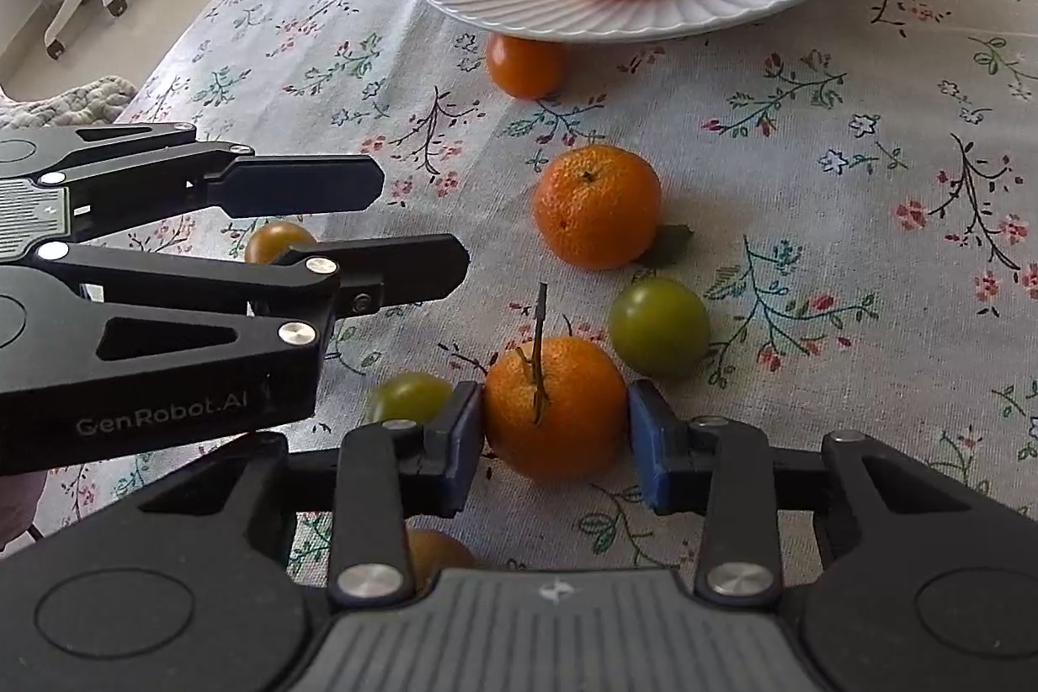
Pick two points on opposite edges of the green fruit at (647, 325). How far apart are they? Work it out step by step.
Actual span ≈ 2.7 cm
Endpoints: (608, 318), (710, 338)
Apparent span = √((710 − 608)² + (338 − 318)²) = 104 px
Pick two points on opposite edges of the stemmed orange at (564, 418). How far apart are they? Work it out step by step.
Actual span ≈ 3.5 cm
Endpoints: (505, 351), (606, 466)
Apparent span = √((606 − 505)² + (466 − 351)²) = 153 px
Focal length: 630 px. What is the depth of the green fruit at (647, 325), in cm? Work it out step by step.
Depth = focal length × actual span ÷ apparent span = 630 × 2.7 ÷ 104 = 16.4 cm
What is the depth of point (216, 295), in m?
0.112
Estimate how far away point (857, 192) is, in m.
0.175
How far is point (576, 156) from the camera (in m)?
0.184
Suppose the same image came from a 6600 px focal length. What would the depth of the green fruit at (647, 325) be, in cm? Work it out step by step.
Depth = focal length × actual span ÷ apparent span = 6600 × 2.7 ÷ 104 = 171.3 cm
